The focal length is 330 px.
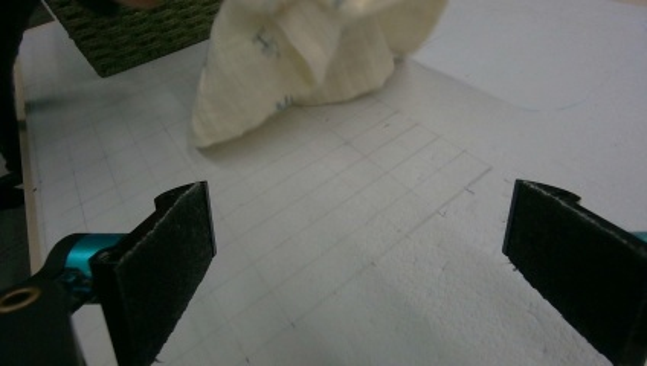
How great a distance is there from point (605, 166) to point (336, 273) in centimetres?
16.3

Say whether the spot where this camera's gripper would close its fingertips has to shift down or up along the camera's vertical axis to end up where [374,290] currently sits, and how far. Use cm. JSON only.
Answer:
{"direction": "down", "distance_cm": 4.4}

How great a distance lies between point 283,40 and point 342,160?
0.084 meters

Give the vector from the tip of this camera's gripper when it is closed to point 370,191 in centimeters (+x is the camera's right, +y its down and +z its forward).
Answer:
(1.9, -0.1, 8.3)

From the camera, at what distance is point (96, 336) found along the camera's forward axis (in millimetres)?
157

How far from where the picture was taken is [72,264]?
7.1 cm

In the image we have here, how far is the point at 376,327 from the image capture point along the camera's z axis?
144mm

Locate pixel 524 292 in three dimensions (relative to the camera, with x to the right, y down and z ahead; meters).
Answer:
(0.089, 0.048, 0.145)

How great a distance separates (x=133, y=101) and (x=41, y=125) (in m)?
0.083

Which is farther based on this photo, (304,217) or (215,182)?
(215,182)

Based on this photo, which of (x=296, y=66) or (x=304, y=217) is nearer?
(x=304, y=217)

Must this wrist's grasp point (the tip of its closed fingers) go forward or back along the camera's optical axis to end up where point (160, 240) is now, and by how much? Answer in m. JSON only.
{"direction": "back", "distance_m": 0.040}

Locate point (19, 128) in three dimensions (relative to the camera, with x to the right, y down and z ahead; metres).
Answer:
(-0.275, -0.049, 0.298)

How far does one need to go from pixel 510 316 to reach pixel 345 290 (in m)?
0.071

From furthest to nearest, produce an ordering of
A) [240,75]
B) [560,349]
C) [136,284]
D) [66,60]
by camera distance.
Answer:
[66,60] → [240,75] → [560,349] → [136,284]

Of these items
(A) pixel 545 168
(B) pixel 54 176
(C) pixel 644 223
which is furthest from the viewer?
(B) pixel 54 176

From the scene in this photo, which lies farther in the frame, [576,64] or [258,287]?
[576,64]

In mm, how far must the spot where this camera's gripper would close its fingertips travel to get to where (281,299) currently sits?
73

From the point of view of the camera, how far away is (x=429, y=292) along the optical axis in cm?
15.1

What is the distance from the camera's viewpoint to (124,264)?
0.060 meters

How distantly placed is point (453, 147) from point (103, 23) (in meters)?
0.339

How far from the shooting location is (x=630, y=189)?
17.3 cm

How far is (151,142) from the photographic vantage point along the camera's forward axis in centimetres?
25.7

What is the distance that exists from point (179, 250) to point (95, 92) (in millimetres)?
330

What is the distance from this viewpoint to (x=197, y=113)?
231mm

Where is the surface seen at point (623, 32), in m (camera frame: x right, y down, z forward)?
(0.248, -0.124, 0.273)

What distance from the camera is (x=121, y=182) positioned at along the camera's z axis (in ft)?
0.756
